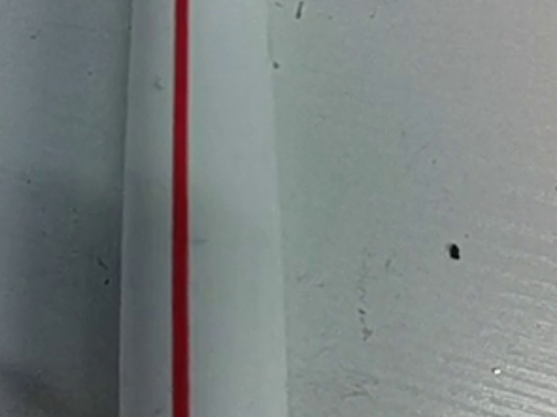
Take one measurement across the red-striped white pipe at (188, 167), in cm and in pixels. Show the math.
Real size ≈ 2.6 cm
Edges: (127, 167), (274, 167)
Apparent size = 274 - 127 = 147 px
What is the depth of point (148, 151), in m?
0.112
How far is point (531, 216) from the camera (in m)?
0.101
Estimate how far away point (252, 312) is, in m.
0.100
